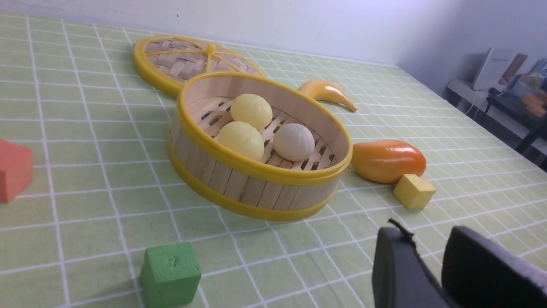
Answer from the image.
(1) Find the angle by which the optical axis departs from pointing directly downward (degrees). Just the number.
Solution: 58
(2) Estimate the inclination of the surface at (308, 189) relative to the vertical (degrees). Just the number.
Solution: 2
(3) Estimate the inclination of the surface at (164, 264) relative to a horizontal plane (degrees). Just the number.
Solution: 2
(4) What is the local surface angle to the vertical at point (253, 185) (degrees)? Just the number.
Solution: 1
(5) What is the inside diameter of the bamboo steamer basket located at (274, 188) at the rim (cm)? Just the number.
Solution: 20.5
